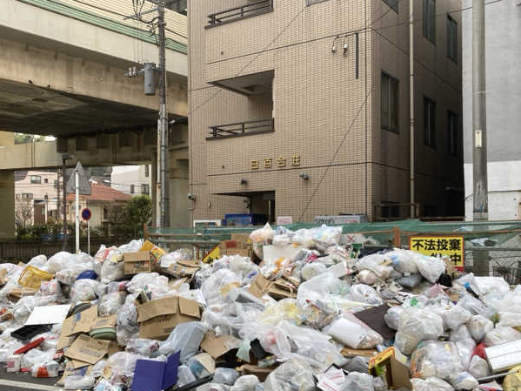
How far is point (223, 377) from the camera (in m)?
5.312
